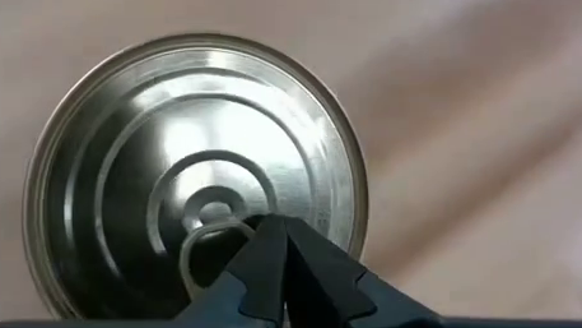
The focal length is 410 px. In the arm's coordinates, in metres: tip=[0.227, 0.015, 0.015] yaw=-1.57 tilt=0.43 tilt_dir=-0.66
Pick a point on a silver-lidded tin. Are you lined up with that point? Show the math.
Silver-lidded tin: at (195, 176)
Spot straight below the gripper: (253, 222)
Gap right in the image ≈ -0.021 m
Gap up in the image ≈ 0.015 m
Image right, in the arm's axes = (cos(yaw), sin(yaw)) = (cos(-1.57), sin(-1.57)) = (0.001, -1.000)
Image up, in the arm's axes = (-sin(yaw), cos(yaw)) = (1.000, 0.001)
Move = gap right · image right + gap up · image up = -0.021 · (0.001, -1.000) + 0.015 · (1.000, 0.001) = (0.015, 0.021) m
Target = tip + move = (0.227, 0.015) + (0.015, 0.021) = (0.242, 0.036) m
Distance to move = √(0.015² + 0.021²) = 0.026 m
Lined up (within 0.02 m)? 0.026 ≥ 0.02, so no
